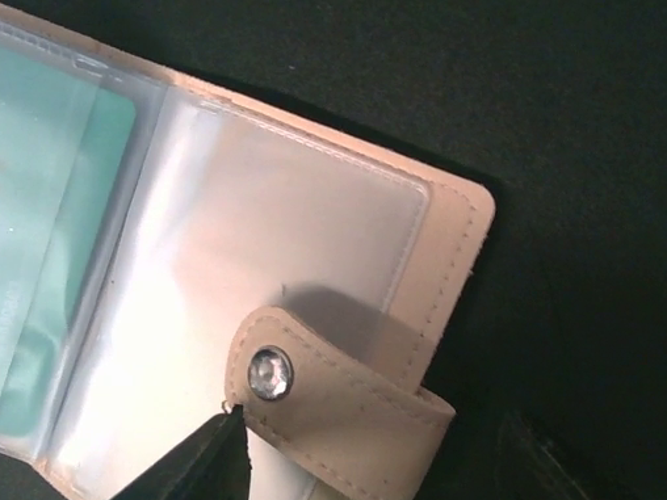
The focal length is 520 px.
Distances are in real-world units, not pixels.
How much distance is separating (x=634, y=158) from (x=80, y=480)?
13.9cm

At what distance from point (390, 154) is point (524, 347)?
0.045 metres

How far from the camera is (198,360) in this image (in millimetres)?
112

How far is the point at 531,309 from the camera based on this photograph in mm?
96

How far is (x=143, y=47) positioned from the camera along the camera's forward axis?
0.412 ft

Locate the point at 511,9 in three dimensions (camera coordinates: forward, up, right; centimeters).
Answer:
(9.8, 4.6, 3.4)

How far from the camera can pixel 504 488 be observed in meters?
0.095

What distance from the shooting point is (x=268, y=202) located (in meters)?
0.108

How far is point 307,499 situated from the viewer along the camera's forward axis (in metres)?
0.104

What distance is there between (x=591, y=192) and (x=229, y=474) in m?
0.083

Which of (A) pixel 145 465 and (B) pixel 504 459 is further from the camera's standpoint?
(A) pixel 145 465

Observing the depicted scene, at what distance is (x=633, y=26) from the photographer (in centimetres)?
9.1

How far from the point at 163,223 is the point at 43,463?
67 mm

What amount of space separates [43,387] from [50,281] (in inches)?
1.02

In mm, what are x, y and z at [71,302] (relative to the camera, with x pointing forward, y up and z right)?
(121, -12, -61)

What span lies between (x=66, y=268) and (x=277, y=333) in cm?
5.8

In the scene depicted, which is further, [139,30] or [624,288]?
[139,30]

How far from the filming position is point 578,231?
93 mm

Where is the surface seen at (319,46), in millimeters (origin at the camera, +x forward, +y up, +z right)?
(111, 44, -3)

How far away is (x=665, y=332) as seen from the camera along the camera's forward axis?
0.088m
